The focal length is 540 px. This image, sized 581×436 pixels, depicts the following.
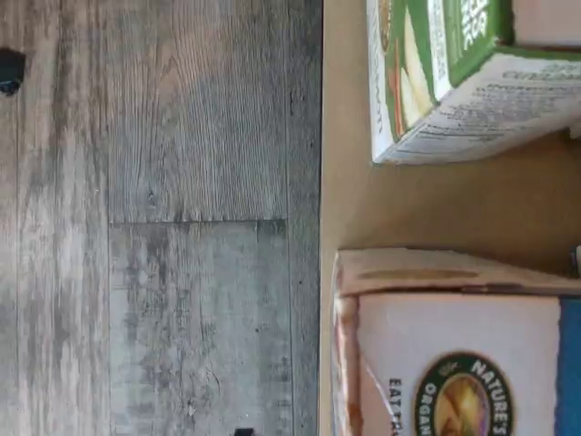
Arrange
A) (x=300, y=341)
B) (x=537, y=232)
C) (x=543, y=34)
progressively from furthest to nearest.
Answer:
1. (x=300, y=341)
2. (x=537, y=232)
3. (x=543, y=34)

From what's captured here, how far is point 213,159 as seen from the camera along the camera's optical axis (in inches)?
15.82

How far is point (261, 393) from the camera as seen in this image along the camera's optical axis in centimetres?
39.7

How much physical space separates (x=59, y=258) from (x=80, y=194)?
49 mm

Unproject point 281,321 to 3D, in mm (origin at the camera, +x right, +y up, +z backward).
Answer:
(-12, -68, -397)

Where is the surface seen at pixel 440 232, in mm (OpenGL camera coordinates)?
(82, -3, -315)

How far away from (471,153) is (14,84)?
1.100ft

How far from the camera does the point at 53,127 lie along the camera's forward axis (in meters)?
0.408

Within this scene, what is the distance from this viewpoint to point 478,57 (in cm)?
12.6

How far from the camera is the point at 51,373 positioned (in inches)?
15.93

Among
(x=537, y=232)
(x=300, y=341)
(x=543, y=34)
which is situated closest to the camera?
(x=543, y=34)

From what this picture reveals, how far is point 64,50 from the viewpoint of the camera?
0.409 m

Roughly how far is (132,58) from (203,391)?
24.9 cm

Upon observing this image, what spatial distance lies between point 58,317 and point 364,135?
26.0 centimetres

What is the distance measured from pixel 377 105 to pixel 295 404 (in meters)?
0.229

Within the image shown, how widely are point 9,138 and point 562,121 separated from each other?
1.242ft

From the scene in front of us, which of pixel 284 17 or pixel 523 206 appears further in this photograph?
pixel 284 17

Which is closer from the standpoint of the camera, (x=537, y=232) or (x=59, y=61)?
(x=537, y=232)

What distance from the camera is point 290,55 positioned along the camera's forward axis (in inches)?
15.79

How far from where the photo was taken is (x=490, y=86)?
14.3cm

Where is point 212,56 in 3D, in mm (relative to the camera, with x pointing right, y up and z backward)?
(-63, 125, -403)

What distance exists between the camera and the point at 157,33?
40.6 cm

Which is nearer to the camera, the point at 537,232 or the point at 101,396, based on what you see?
the point at 537,232
